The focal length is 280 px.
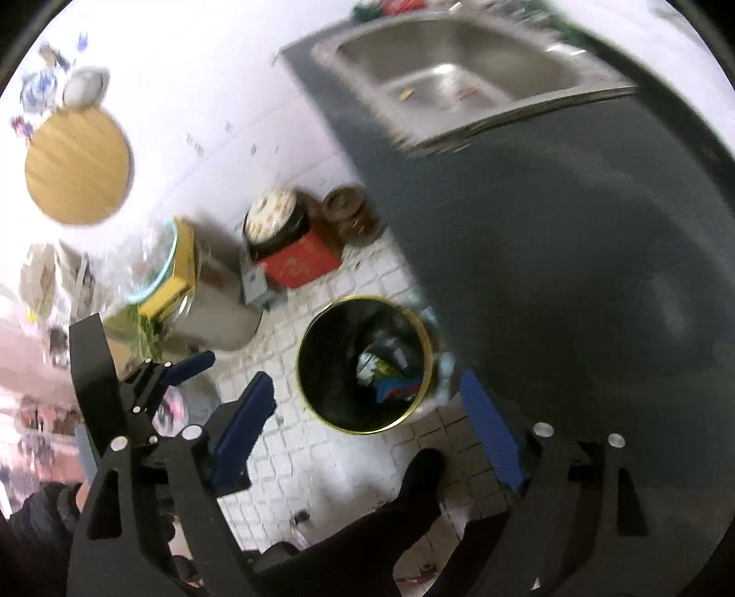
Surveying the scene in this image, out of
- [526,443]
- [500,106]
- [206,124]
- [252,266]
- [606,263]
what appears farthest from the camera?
[252,266]

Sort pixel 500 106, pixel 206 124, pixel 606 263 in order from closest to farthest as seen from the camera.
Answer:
pixel 606 263, pixel 500 106, pixel 206 124

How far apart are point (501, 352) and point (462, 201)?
0.395ft

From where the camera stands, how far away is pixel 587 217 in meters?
0.17

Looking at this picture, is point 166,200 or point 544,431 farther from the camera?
point 166,200

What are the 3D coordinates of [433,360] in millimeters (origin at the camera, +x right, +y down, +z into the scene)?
(107, 97, 456)

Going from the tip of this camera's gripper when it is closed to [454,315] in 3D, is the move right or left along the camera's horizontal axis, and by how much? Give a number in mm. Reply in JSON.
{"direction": "right", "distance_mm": 57}

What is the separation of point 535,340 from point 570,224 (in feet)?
0.33

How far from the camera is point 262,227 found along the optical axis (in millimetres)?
882

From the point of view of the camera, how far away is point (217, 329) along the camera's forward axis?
1.00 meters

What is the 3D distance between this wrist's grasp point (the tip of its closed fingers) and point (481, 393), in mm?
53

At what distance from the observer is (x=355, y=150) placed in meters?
0.26

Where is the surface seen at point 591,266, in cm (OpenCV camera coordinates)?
(16.7, -2.6, 16.2)

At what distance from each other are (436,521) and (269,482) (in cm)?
66.7

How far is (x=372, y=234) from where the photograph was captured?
3.461 feet

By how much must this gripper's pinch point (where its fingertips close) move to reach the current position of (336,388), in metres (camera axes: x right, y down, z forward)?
(-0.073, 0.151, 0.464)

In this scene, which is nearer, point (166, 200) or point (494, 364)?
point (494, 364)

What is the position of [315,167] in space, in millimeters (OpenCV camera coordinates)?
(-202, -508, 973)

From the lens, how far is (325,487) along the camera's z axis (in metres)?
0.87

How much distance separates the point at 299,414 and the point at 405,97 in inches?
42.02

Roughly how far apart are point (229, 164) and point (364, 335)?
2.420 ft

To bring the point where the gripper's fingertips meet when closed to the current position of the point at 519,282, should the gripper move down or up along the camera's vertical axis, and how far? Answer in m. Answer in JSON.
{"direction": "up", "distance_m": 0.050}

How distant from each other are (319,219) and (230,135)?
0.45 meters

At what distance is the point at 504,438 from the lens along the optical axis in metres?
0.07

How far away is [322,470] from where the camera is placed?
893 mm

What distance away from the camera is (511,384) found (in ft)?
0.52

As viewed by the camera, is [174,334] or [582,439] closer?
[582,439]
